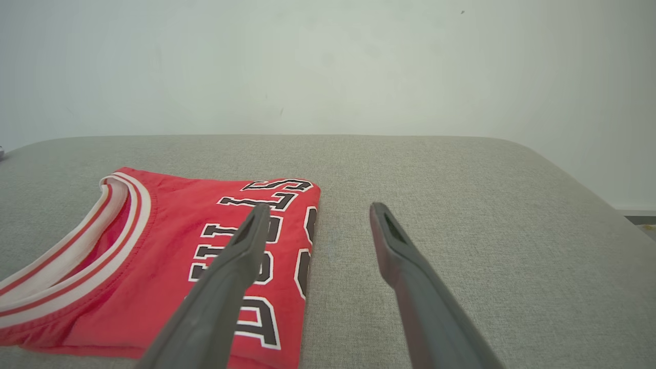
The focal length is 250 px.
What's the 3D distance the folded garment @ (290, 222) to pixel (406, 204) in mm? Roughly is fine. Write numbers in words. -> One hundred thirty-two millimetres
Has pixel (406, 204) got more than 530 millimetres of space between it and the camera? Reply YES or NO. -> NO
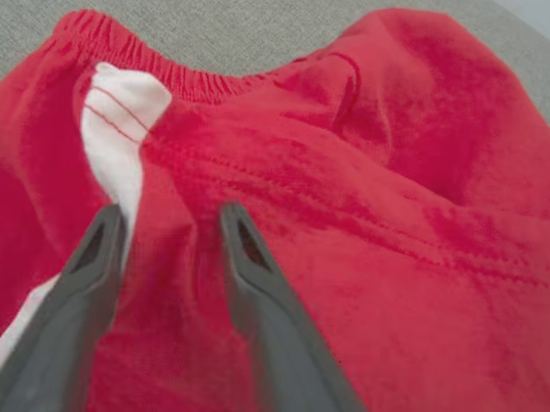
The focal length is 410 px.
What's the 3D distance pixel (240, 48) to the red shorts @ (398, 206) in mm? Roughly is fine. Write numbers in words. -> One hundred two millimetres
Has pixel (158, 24) got more than 350 millimetres of space between it and the camera? Reply YES or NO. -> NO
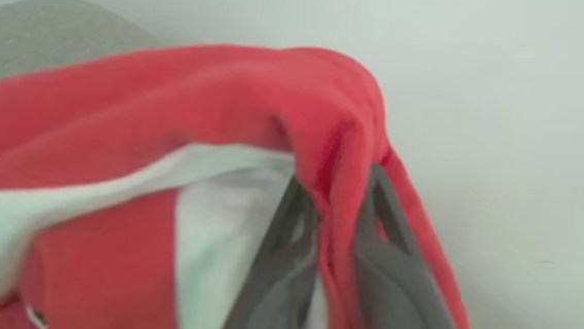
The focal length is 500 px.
What's the 3D distance pixel (493, 210) to pixel (402, 135) in mm? Roughly is fine. Write numbers in words. -> One hundred fifty-two millimetres
Has pixel (402, 135) got more than 1000 millimetres of space between it and the camera? Reply YES or NO. -> NO
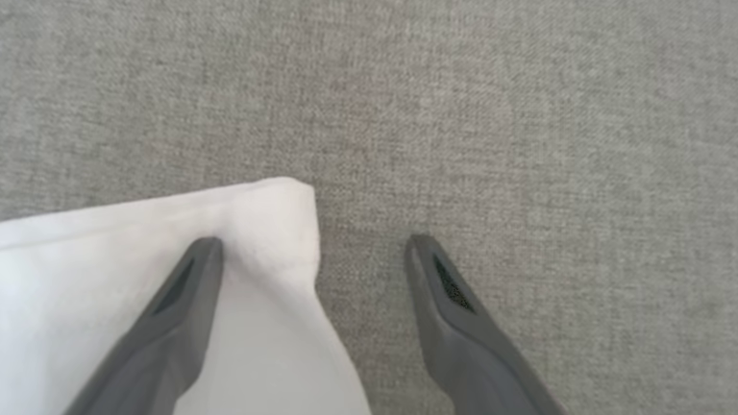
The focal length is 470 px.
What's the 3D distance pixel (49, 152) to pixel (496, 20) in mm? Roughly is fine. Write numbers in words. -> One hundred twenty-four millimetres
Has pixel (49, 152) got more than 70 millimetres of space between it and the camera? Reply YES or NO. -> YES
